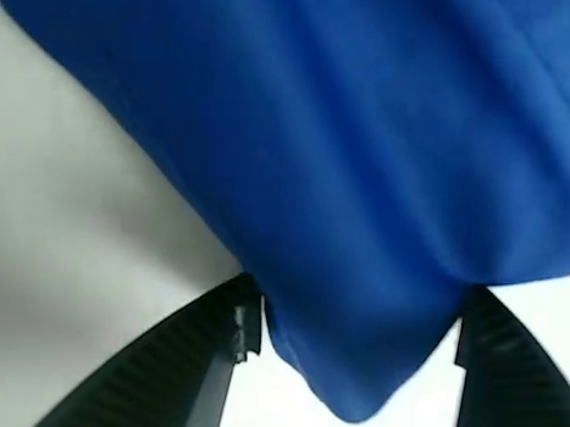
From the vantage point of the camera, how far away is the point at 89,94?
9.9 centimetres

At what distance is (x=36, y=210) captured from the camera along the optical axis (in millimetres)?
109

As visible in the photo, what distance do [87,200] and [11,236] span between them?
0.060 ft

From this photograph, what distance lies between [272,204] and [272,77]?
0.025m

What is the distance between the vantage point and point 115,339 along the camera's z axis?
0.122m

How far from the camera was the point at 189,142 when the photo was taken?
0.343ft

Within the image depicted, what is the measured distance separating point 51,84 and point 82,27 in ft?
0.038

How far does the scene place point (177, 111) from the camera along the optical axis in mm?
102

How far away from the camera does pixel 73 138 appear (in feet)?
0.336

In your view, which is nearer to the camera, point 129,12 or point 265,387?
point 129,12

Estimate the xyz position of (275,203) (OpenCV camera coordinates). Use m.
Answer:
(-0.002, -0.002, 0.109)

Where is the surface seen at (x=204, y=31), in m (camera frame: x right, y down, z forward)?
(-0.014, -0.032, 0.096)

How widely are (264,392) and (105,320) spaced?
0.039m

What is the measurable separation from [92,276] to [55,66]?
43mm

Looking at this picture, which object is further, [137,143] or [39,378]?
[39,378]

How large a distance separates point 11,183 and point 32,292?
25 mm

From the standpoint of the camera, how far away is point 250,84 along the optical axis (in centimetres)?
10.0

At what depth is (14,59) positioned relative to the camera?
97 millimetres

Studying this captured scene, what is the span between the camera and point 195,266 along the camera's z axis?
0.371ft

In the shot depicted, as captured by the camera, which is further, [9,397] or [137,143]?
[9,397]

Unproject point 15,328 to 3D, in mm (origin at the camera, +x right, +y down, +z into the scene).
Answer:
(-59, 25, 121)
